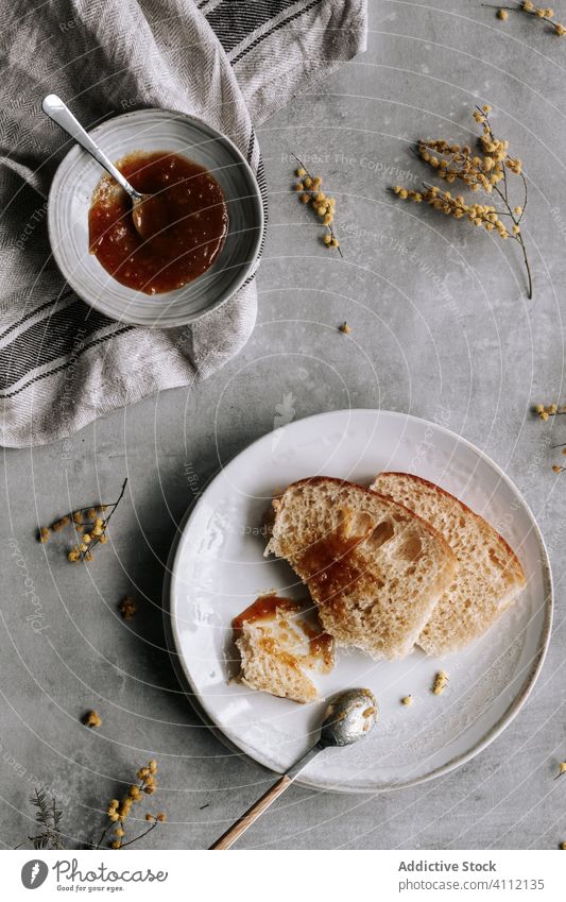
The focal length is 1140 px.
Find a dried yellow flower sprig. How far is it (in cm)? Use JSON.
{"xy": [476, 179], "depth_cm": 81.5}
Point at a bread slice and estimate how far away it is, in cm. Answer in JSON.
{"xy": [361, 563], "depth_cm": 76.9}
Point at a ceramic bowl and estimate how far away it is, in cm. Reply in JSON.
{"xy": [80, 201], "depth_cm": 74.4}
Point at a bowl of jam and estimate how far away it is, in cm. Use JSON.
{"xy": [173, 220], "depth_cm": 74.1}
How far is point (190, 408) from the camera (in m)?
0.806
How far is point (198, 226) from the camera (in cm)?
74.2
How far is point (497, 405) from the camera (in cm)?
83.0
